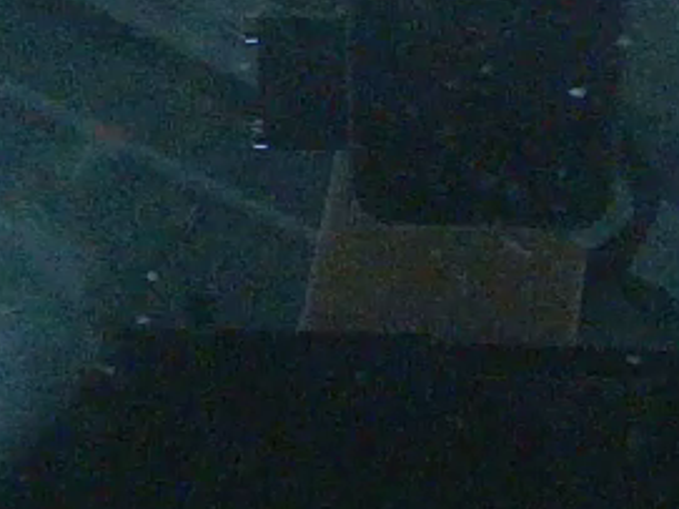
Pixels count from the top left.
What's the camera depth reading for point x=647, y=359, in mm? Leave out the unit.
83

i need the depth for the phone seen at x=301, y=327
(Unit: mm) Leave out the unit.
85

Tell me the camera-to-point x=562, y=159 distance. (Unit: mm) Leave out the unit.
81

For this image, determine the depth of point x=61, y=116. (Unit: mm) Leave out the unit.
84

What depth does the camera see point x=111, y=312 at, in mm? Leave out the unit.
85

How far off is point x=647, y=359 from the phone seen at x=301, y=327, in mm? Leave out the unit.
30

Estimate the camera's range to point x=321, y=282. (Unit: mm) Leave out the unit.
85

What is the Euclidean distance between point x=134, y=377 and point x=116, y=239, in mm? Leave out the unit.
12

